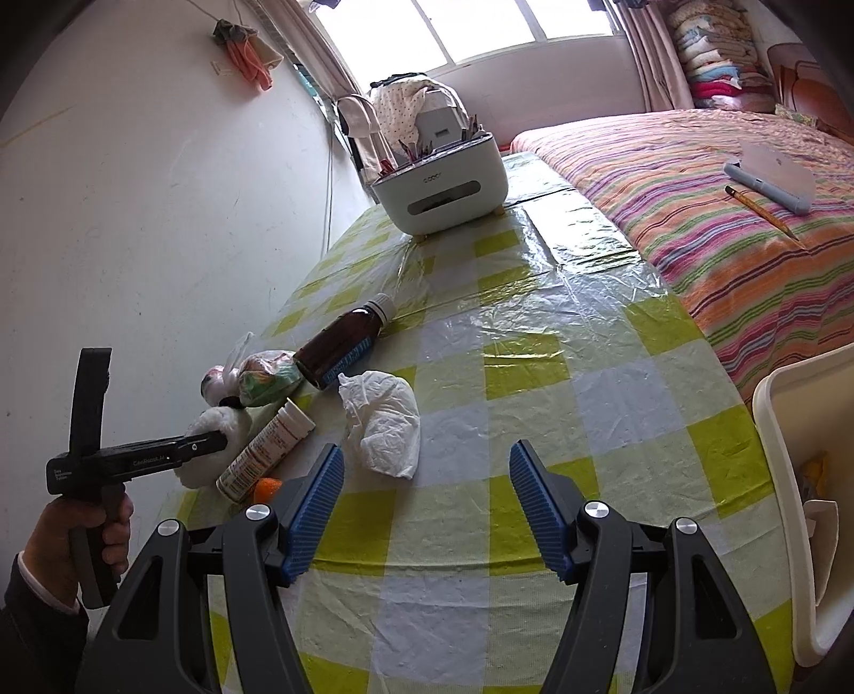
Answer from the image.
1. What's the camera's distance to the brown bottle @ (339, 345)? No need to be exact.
It's roughly 29cm from the lens.
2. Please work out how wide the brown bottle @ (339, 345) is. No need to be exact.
I'd say 4cm.
